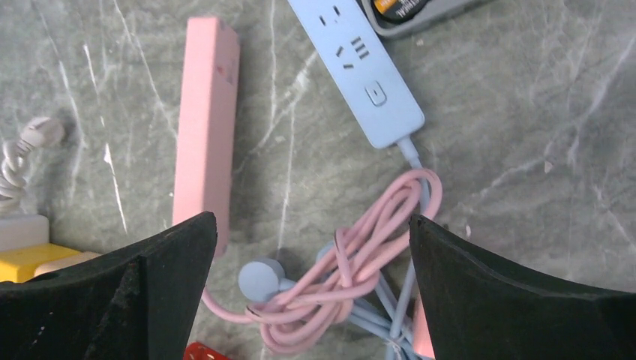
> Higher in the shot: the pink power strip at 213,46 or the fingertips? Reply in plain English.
The pink power strip at 213,46 is higher in the shot.
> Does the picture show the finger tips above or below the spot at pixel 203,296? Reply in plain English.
The finger tips appear above the spot at pixel 203,296 in the picture.
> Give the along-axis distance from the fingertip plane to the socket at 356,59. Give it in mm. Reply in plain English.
Roughly 145 mm ahead of the tips.
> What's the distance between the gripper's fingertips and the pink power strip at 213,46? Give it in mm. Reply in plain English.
Around 185 mm, I'd say.
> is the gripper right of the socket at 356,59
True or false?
false
